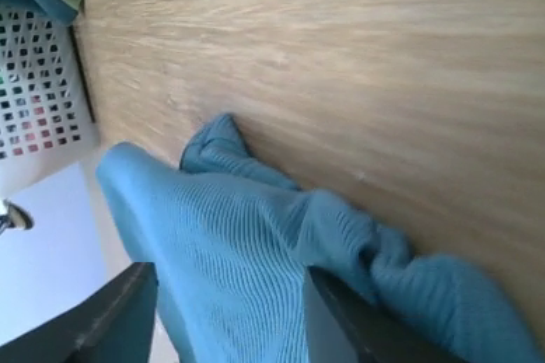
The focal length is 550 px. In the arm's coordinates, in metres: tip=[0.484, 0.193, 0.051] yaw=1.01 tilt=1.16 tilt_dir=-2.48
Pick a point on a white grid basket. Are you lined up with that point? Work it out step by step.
White grid basket: pixel (16, 66)
Where the gripper would land if it went straight down: (272, 259)
Gap right in the picture: about -0.399 m
Gap up in the picture: about -0.055 m, after correcting for the viewing angle (in raw pixels, the point is above the landing spot)
Picture right, in the arm's axes = (cos(yaw), sin(yaw)) = (cos(1.01), sin(1.01)) = (0.532, 0.847)
Picture up, in the arm's axes = (-sin(yaw), cos(yaw)) = (-0.847, 0.532)
Move = gap right * picture right + gap up * picture up = -0.399 * (0.532, 0.847) + (-0.055) * (-0.847, 0.532) = (-0.166, -0.367) m
New position = tip + move = (0.484, 0.193) + (-0.166, -0.367) = (0.318, -0.174) m
Distance to move = sqrt((-0.166)^2 + (-0.367)^2) = 0.403 m
Lined up (within 0.02 m)? 0.403 >= 0.02, so no
